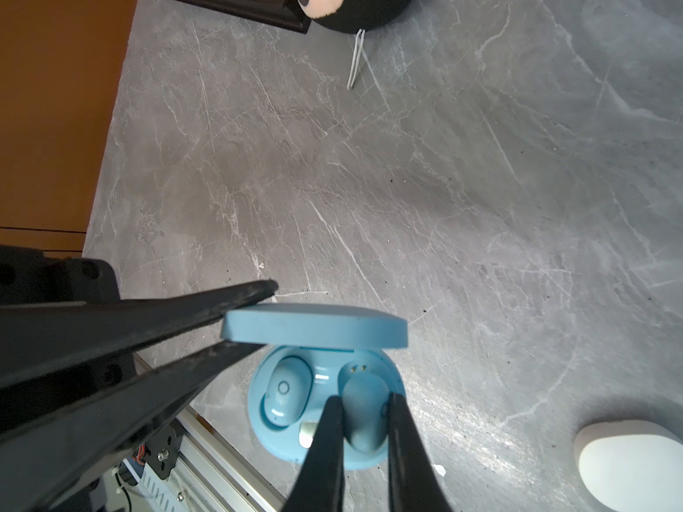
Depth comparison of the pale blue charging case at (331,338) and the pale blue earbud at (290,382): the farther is the pale blue earbud.
